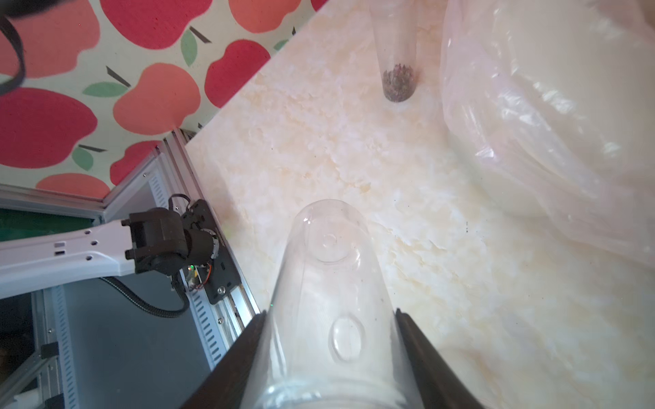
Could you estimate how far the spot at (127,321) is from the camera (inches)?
about 19.3 in
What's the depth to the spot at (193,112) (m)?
about 0.577 m
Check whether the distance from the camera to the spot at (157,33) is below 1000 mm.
yes
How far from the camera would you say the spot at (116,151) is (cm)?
about 54.1 cm
